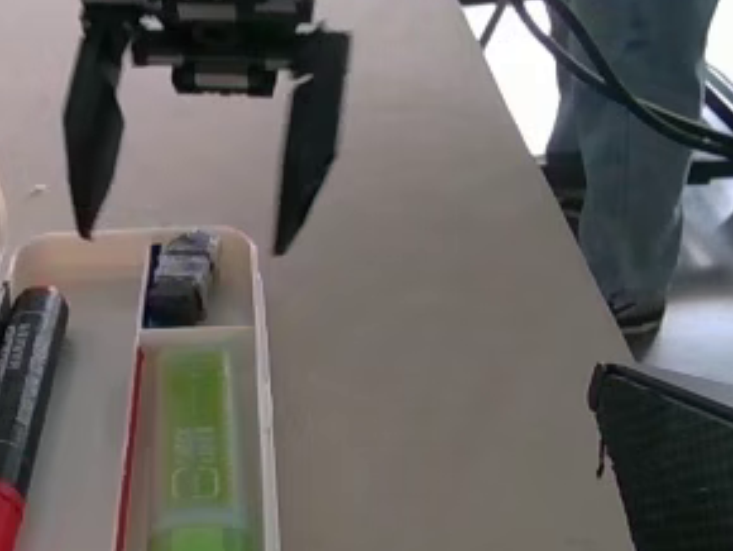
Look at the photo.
1. How much distance separates the camera from the green marker at (205, 516)?
A. 11.9 centimeters B. 125.3 centimeters C. 26.2 centimeters D. 57.2 centimeters
C
2. Identify the one closer to the camera: the spot at (97, 458) or the spot at (418, 82).
A. the spot at (97, 458) B. the spot at (418, 82)
A
3. distance from camera to the spot at (441, 34)?
A. 31.6 centimeters B. 61.3 centimeters
B
4. At what distance from the camera does the spot at (696, 441) appear?
A. 32.7 centimeters B. 8.8 centimeters C. 17.0 centimeters D. 4.6 centimeters
B
5. distance camera the spot at (233, 345)
A. 17.3 centimeters B. 33.2 centimeters
B
